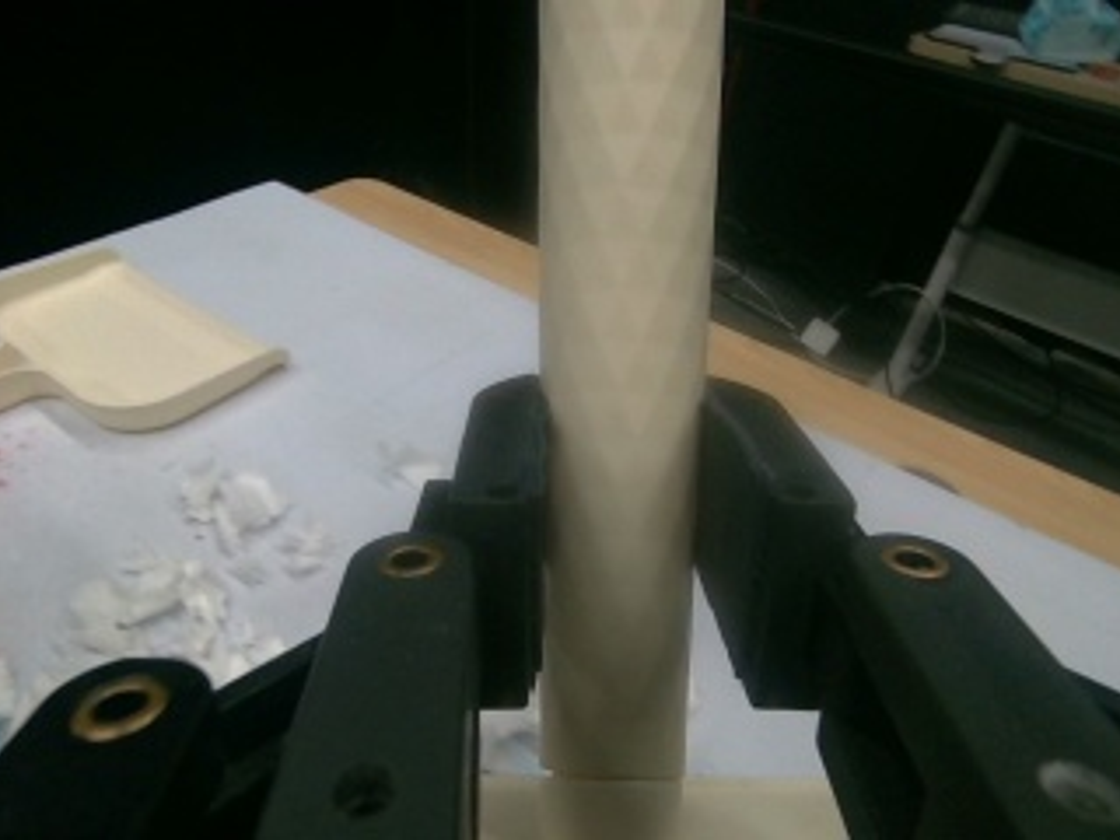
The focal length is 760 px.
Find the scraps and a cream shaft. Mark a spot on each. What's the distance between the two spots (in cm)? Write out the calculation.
Scraps: at (197, 603), depth ≈ 30.9 cm
Cream shaft: at (624, 351), depth ≈ 9.0 cm
Difference across the image ≈ 17.6 cm
Depth difference = 30.9 - 9.0 = 21.9 cm
Straight-line distance = √(difference across the image² + depth difference²) = √(17.6² + 21.9²) = 28.1 cm
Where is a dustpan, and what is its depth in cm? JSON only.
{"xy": [96, 351], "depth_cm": 43.1}
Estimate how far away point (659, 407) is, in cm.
9.2
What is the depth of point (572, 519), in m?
0.10
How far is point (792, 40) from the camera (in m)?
1.10
